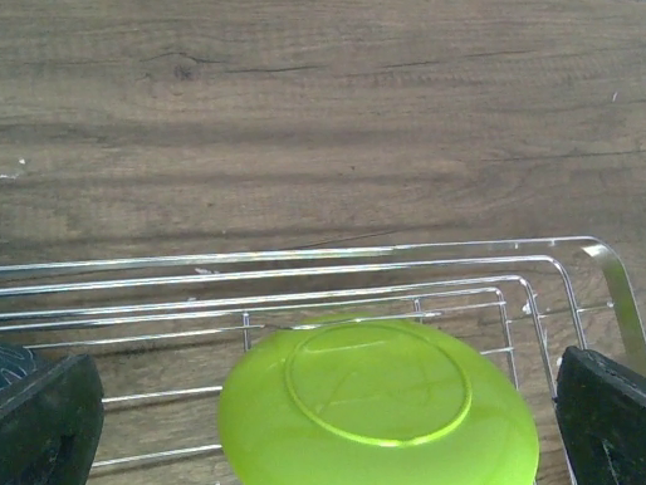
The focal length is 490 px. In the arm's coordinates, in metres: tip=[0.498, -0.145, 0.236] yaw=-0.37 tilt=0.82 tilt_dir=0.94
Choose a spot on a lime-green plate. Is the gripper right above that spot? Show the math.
Lime-green plate: pixel (377, 408)
Going straight down, the gripper lands at: (246, 382)
Offset right in the picture ≈ 0.055 m
Offset up in the picture ≈ -0.012 m
Picture right, in the arm's axes = (cos(yaw), sin(yaw)) = (cos(-0.37), sin(-0.37)) = (0.932, -0.362)
Picture up, in the arm's axes = (-sin(yaw), cos(yaw)) = (0.362, 0.932)
Move = offset right × picture right + offset up × picture up = 0.055 × (0.932, -0.362) + (-0.012) × (0.362, 0.932) = (0.047, -0.031) m
New position = tip + move = (0.498, -0.145) + (0.047, -0.031) = (0.545, -0.176) m
Distance to move = √(0.047² + (-0.031)²) = 0.056 m
Lined up (within 0.02 m)? 0.056 ≥ 0.02, so no
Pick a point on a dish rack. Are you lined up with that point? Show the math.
Dish rack: pixel (165, 324)
Going straight down, the gripper lands at: (246, 382)
Offset right in the picture ≈ -0.042 m
Offset up in the picture ≈ 0.033 m
Picture right, in the arm's axes = (cos(yaw), sin(yaw)) = (cos(-0.37), sin(-0.37)) = (0.932, -0.362)
Picture up, in the arm's axes = (-sin(yaw), cos(yaw)) = (0.362, 0.932)
Move = offset right × picture right + offset up × picture up = -0.042 × (0.932, -0.362) + 0.033 × (0.362, 0.932) = (-0.027, 0.046) m
New position = tip + move = (0.498, -0.145) + (-0.027, 0.046) = (0.471, -0.099) m
Distance to move = √((-0.027)² + 0.046²) = 0.053 m
Lined up (within 0.02 m)? 0.053 ≥ 0.02, so no
